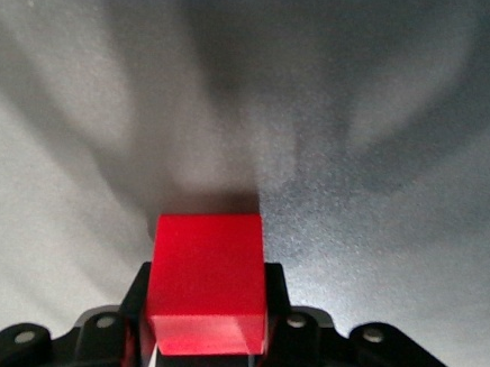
How wide does the red cube seen at column 207, row 285 measure? about 1.3 inches
Along the viewing direction, how far away is the red cube seen at column 207, row 285? about 5.0 inches
